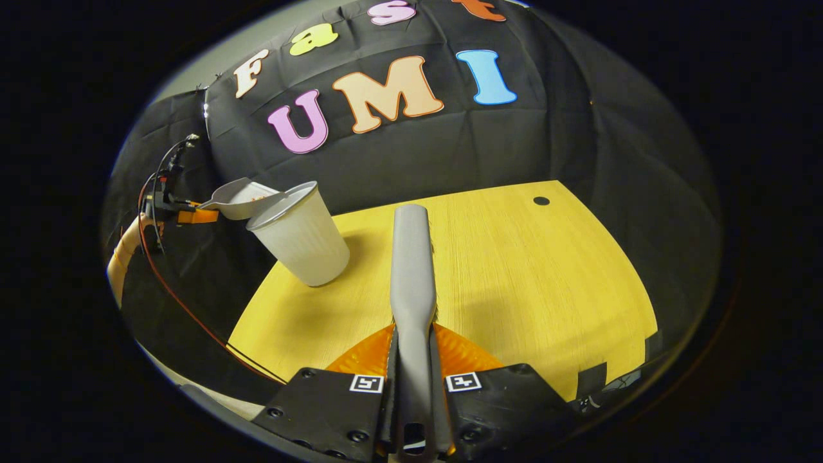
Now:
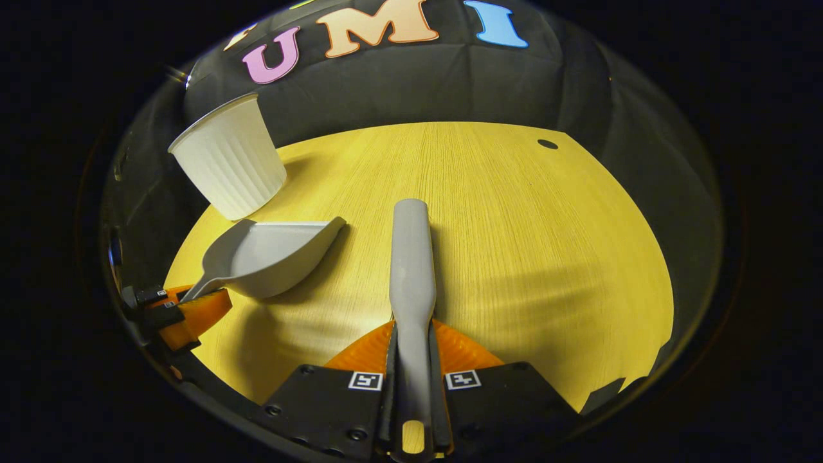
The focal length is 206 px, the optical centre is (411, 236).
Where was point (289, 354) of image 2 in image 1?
hidden
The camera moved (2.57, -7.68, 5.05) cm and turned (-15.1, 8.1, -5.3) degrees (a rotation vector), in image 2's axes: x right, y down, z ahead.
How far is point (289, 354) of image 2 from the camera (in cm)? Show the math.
In image 1: hidden, so can't triangulate
Depth by eye ~ 15.4 cm
